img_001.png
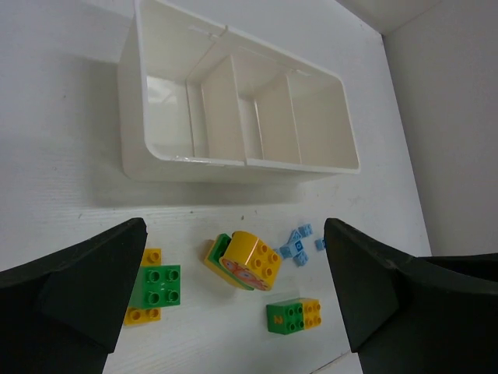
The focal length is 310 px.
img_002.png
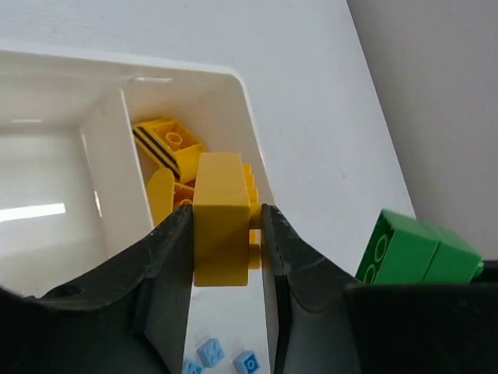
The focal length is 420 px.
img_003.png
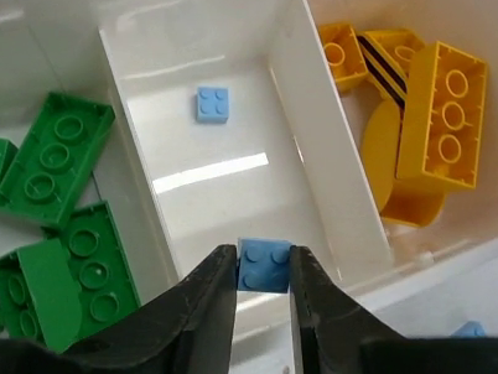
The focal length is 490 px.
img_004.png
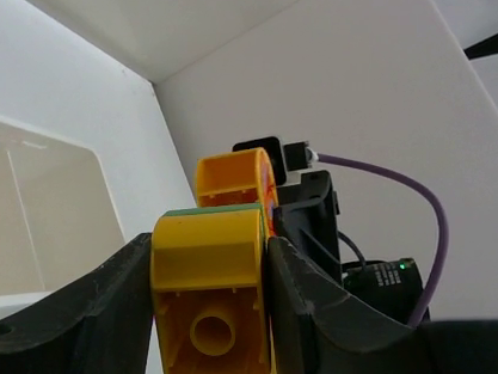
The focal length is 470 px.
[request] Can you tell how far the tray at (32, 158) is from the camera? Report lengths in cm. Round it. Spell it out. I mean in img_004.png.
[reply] forty centimetres
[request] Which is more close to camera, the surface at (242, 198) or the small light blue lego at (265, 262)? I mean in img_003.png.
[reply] the small light blue lego at (265, 262)
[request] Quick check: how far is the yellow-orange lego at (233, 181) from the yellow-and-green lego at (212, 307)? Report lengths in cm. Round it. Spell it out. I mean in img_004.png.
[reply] ten centimetres
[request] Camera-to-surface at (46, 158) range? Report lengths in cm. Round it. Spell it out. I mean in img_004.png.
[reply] forty-one centimetres
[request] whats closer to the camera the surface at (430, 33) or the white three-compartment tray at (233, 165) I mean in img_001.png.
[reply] the white three-compartment tray at (233, 165)
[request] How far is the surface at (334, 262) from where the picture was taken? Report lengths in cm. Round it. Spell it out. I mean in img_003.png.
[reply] twenty-six centimetres
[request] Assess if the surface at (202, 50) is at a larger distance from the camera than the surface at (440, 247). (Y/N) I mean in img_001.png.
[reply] N
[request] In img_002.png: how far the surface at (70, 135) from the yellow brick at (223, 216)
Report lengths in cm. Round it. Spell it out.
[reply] twenty centimetres
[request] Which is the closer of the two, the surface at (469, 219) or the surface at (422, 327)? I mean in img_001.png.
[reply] the surface at (422, 327)
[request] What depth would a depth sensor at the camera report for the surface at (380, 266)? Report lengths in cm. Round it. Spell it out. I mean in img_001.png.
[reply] nine centimetres
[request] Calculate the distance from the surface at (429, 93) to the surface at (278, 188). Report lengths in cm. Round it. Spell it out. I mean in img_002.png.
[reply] thirty-nine centimetres
